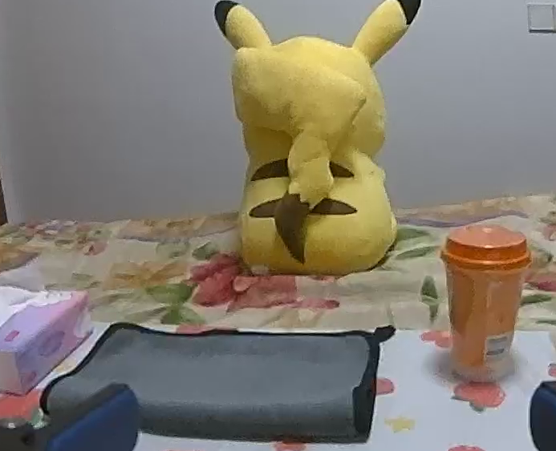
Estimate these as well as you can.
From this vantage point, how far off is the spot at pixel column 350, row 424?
17.5 inches
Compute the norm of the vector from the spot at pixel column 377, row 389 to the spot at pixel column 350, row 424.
3.4 inches
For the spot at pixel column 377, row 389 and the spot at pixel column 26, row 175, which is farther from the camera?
The spot at pixel column 26, row 175
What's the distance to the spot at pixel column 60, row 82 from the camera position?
77.2 inches
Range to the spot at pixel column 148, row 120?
76.4 inches
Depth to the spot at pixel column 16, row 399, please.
21.2 inches
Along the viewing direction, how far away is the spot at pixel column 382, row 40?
36.2 inches
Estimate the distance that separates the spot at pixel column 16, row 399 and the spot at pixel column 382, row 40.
29.2 inches
